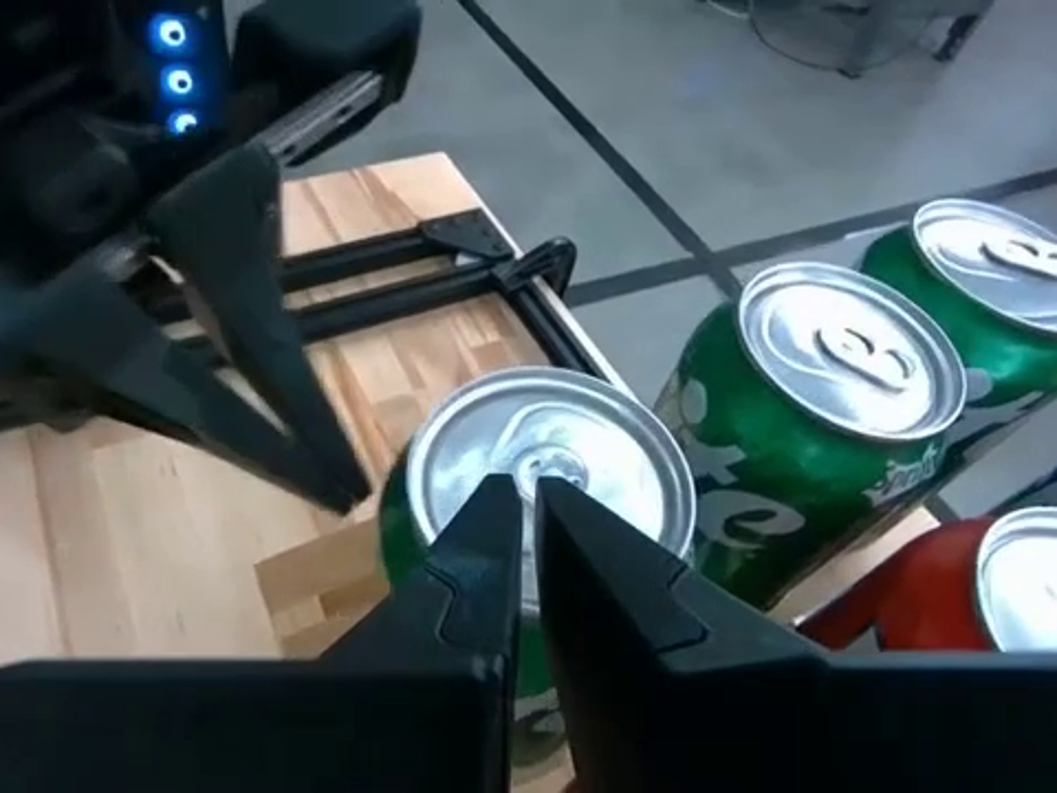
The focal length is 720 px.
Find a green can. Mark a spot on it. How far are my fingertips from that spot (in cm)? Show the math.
Where the fingertips would meet: pixel (540, 511), depth ≈ 10.9 cm
Green can: pixel (1009, 287), depth ≈ 18.8 cm
Forward = object depth − fingertip depth = 18.8 − 10.9 = 7.9 cm
Right of the fingertips ≈ 13.2 cm
Down from the fingertips ≈ -4.5 cm
Straight-line distance = √(forward² + right² + down²) = √(7.9² + 13.2² + (-4.5)²) = 16.0 cm
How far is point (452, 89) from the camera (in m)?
2.335
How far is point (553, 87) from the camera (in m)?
2.411
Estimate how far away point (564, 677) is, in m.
0.087
